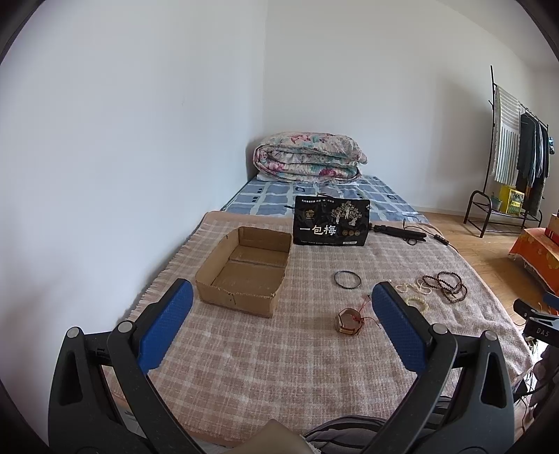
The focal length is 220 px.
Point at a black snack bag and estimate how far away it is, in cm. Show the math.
Pixel: (323, 219)
Opposite edges: (330, 244), (331, 197)
Size in pixels = √((331 - 330)² + (244 - 197)²) = 47 px
Real size ≈ 14.7 cm
Depth = focal length × real size / size in pixels = 220 × 14.7 / 47 = 68.8 cm
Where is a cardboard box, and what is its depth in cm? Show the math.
Pixel: (241, 275)
Opposite edges: (207, 257), (283, 277)
Size in pixels = √((283 - 207)² + (277 - 257)²) = 79 px
Real size ≈ 18.8 cm
Depth = focal length × real size / size in pixels = 220 × 18.8 / 79 = 52.4 cm
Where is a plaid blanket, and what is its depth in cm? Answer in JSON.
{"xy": [231, 371], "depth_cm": 28.2}
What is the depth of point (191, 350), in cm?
30.8
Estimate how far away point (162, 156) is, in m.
0.491
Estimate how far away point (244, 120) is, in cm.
119.2
